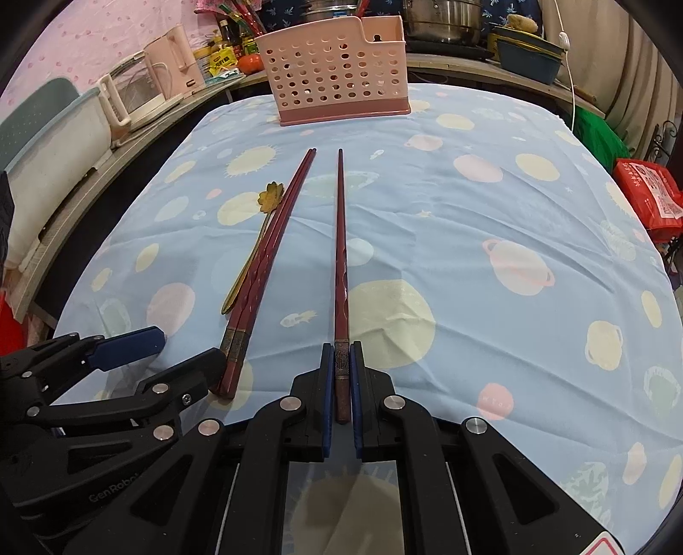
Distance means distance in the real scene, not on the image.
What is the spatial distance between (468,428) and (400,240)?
4.92 inches

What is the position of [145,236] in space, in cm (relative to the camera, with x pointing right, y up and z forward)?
(-21.8, 5.5, 22.8)

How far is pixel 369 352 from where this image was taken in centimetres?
12.8

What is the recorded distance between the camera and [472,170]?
19.9 centimetres

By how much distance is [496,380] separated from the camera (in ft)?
0.355

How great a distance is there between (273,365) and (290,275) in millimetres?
58

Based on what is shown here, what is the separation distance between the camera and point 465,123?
260 millimetres

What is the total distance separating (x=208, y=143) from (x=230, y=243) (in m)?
0.291

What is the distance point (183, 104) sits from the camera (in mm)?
435

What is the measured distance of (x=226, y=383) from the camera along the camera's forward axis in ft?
0.406

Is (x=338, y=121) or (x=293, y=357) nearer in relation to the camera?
(x=293, y=357)

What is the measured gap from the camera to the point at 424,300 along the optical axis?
0.456 feet

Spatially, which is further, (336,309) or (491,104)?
(491,104)

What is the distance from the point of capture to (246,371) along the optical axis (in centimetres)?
13.2

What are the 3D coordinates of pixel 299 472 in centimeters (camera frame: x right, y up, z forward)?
(-2.1, -8.6, 9.9)

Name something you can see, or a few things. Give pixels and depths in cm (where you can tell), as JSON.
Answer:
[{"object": "red bag", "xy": [649, 192]}, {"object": "kettle", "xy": [170, 56]}, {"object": "single red chopstick", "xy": [340, 255], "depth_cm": 16.3}, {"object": "pink perforated utensil basket", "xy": [337, 72], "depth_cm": 24.9}, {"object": "teal tub", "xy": [529, 51]}]

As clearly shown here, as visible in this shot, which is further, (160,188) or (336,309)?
(160,188)

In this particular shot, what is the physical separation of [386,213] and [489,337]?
0.356ft
